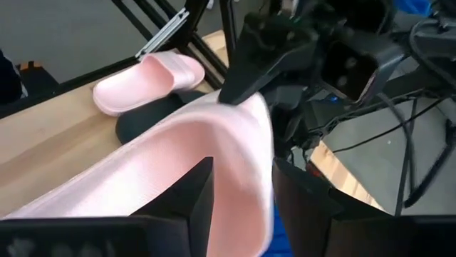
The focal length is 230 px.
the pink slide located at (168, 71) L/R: Left.
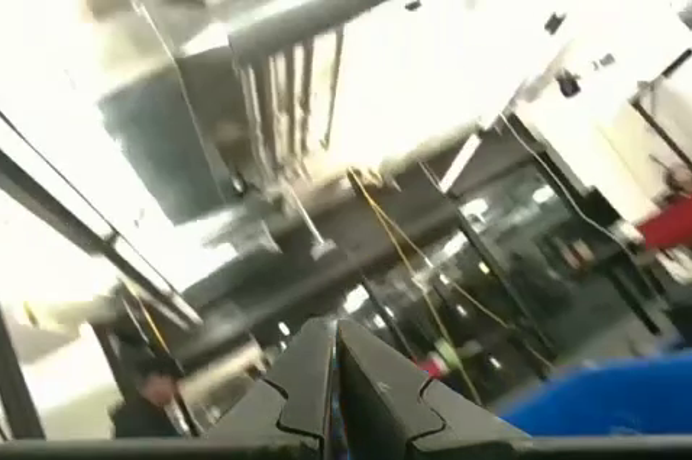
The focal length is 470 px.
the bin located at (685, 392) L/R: Right.
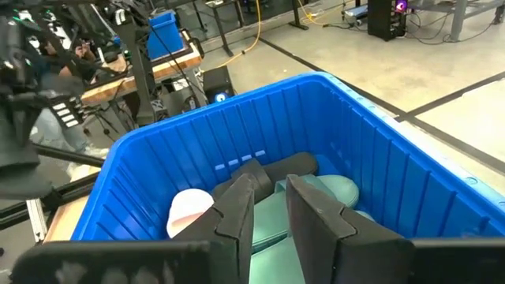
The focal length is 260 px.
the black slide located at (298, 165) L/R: Right.
